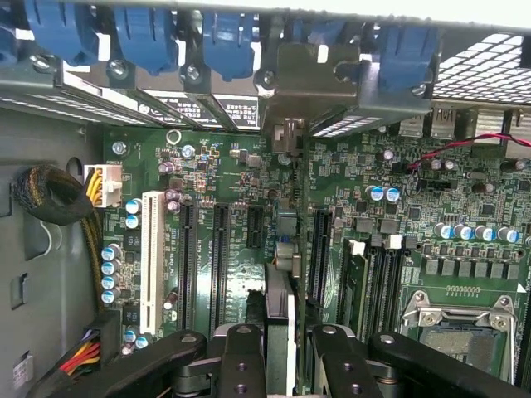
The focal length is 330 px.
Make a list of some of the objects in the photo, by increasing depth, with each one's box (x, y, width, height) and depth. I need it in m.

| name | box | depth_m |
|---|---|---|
| blue plastic clip | [114, 7, 64, 68] | 0.073 |
| blue plastic clip | [202, 12, 53, 69] | 0.073 |
| blue plastic clip | [378, 26, 61, 66] | 0.074 |
| blue plastic clip | [25, 0, 74, 66] | 0.074 |
| white PCI slot | [140, 191, 24, 144] | 0.188 |
| cylindrical capacitor | [365, 186, 19, 15] | 0.193 |
| cylindrical capacitor | [125, 198, 17, 17] | 0.194 |
| cylindrical capacitor | [500, 159, 26, 13] | 0.194 |
| cylindrical capacitor | [497, 227, 22, 16] | 0.197 |
| cylindrical capacitor | [453, 224, 20, 16] | 0.197 |
| cylindrical capacitor | [101, 243, 20, 18] | 0.198 |
| cylindrical capacitor | [100, 260, 21, 15] | 0.198 |
| black expansion slot | [177, 201, 21, 129] | 0.198 |
| cylindrical capacitor | [475, 226, 20, 15] | 0.198 |
| cylindrical capacitor | [101, 274, 18, 16] | 0.199 |
| cylindrical capacitor | [434, 222, 17, 17] | 0.199 |
| cylindrical capacitor | [101, 288, 20, 16] | 0.199 |
| black expansion slot | [309, 209, 24, 97] | 0.200 |
| black expansion slot | [210, 203, 21, 134] | 0.200 |

